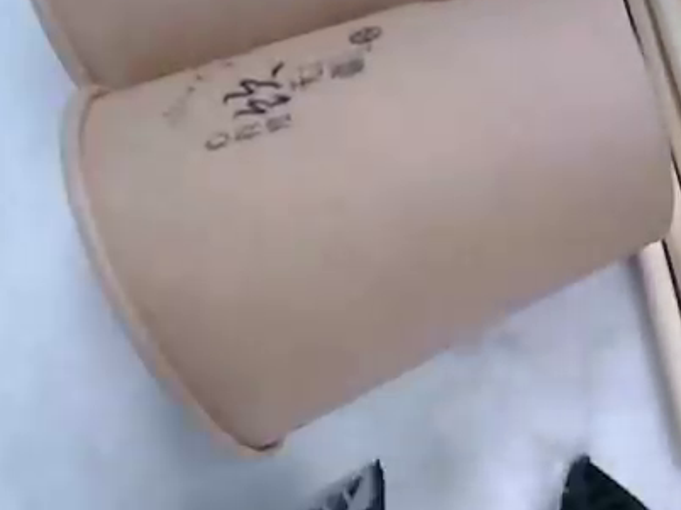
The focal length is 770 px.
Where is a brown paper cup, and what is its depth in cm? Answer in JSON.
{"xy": [309, 210], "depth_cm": 10.5}
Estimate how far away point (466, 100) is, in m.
0.107
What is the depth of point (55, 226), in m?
0.178
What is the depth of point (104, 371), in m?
0.171
